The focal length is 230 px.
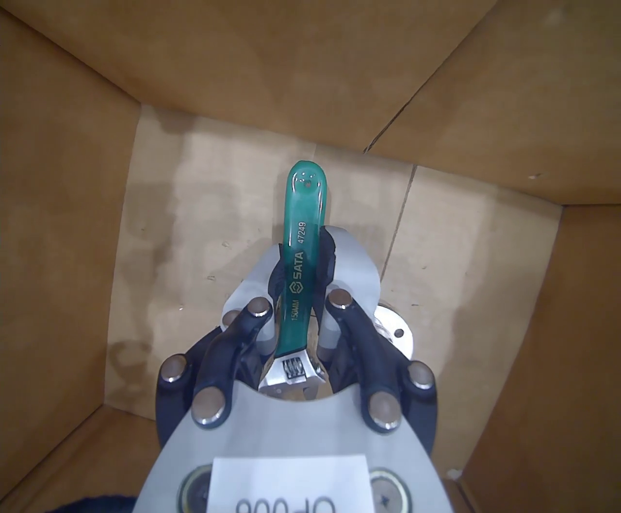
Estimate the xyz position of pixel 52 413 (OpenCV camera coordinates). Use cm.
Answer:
(-14.6, 9.6, 12.2)

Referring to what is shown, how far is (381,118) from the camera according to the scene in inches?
4.09

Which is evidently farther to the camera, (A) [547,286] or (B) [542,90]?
(A) [547,286]

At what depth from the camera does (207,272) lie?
155mm

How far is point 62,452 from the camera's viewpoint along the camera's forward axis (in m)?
0.12

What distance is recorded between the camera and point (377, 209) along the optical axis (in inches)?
5.78

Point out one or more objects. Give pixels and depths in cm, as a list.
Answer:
- box floor (193, 195): 14.9 cm
- green-handled adjustable wrench (306, 195): 12.6 cm

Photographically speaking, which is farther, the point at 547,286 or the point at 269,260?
the point at 547,286

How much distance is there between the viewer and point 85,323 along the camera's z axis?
141mm

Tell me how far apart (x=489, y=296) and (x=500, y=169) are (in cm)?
8.6

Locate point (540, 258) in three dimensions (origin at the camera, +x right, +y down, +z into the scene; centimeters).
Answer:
(16.5, 0.6, 14.9)

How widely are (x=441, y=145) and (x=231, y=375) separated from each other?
135 millimetres

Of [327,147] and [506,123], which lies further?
[327,147]

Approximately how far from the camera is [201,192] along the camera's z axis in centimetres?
14.9

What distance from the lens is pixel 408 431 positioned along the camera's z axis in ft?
0.18

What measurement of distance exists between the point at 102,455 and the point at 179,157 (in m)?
0.19

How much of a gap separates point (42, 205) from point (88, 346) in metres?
0.10

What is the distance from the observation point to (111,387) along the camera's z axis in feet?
0.54
